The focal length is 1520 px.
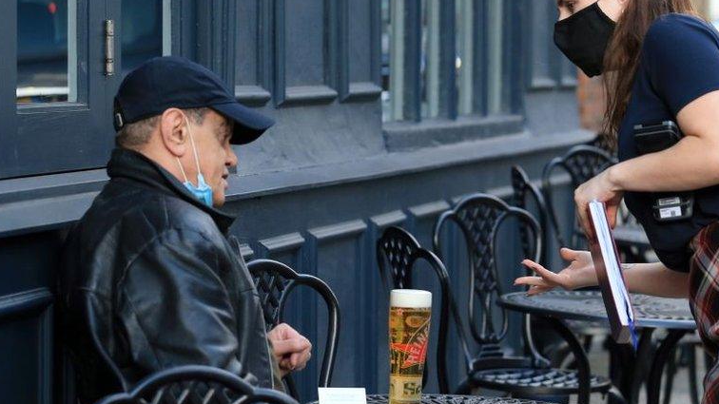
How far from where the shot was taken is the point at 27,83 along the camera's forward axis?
3.65m

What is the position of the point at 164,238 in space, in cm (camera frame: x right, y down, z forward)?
(-37, 7, 288)

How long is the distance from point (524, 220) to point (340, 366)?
0.91 metres

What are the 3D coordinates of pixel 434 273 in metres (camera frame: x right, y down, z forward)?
(0.30, 0.29, 6.10)

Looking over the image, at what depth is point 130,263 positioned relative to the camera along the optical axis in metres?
2.88

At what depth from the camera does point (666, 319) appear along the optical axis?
4500mm

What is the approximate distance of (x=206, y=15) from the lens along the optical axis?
175 inches

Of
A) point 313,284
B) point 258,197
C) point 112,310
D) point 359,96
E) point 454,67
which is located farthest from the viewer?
point 454,67

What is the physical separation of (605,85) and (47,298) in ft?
4.27

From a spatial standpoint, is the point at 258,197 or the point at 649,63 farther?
the point at 258,197

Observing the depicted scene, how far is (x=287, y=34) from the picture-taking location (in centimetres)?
499

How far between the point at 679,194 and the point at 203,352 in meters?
1.00

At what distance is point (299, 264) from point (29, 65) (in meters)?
1.47

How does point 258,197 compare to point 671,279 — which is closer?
point 671,279

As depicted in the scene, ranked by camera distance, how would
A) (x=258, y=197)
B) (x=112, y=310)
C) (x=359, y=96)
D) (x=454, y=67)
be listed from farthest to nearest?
1. (x=454, y=67)
2. (x=359, y=96)
3. (x=258, y=197)
4. (x=112, y=310)

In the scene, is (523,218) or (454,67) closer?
(523,218)

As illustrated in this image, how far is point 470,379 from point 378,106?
1.20 meters

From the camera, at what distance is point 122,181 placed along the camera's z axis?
3.06 metres

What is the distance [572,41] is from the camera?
329 cm

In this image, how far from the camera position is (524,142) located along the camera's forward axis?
24.5 feet

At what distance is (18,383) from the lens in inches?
130

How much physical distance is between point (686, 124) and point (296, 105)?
2276 millimetres

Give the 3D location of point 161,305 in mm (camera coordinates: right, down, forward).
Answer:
(-367, 192, 2831)
